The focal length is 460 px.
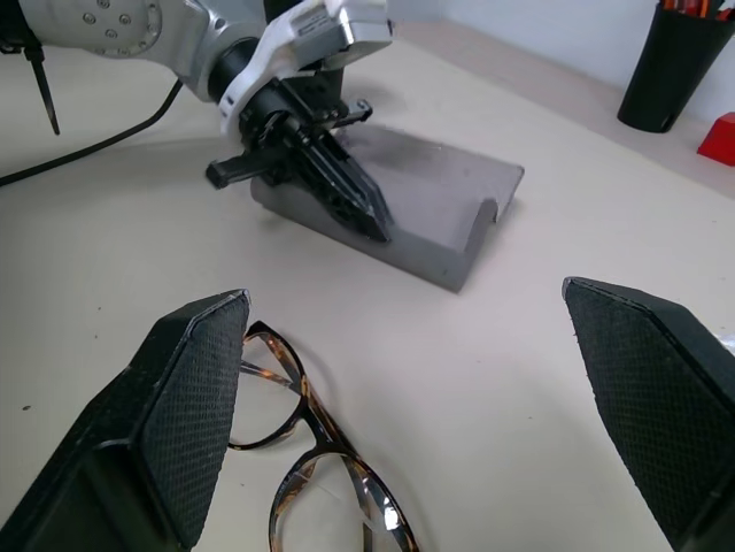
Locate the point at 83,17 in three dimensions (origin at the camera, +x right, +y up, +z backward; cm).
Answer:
(-15.6, 14.4, -25.0)

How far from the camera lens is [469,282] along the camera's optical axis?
27.7cm

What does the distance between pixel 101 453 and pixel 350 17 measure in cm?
24.1

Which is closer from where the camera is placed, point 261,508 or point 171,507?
point 171,507

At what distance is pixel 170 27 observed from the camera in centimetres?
26.5

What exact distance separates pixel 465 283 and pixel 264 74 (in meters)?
0.166

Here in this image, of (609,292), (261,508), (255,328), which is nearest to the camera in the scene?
(609,292)

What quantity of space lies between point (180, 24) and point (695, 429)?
1.001ft

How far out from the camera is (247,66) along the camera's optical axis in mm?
251

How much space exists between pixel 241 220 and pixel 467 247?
0.493 ft

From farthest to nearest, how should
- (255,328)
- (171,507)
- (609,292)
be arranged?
(255,328), (609,292), (171,507)

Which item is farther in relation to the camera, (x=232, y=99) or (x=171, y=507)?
(x=232, y=99)

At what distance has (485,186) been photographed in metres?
0.310

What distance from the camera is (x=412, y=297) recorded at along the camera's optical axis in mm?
264

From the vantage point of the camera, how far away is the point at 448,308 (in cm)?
25.9

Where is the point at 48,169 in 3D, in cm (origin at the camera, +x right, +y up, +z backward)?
(-22.9, 7.8, -32.7)

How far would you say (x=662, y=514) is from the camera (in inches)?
2.71

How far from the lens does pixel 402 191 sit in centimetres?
30.3

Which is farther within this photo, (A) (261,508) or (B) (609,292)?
(A) (261,508)

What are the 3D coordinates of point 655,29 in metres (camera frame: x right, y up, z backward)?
(0.297, 0.251, -0.457)

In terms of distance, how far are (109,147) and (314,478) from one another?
1.028 feet

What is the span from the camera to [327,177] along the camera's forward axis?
0.860 ft

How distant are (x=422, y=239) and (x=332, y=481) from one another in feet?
0.471
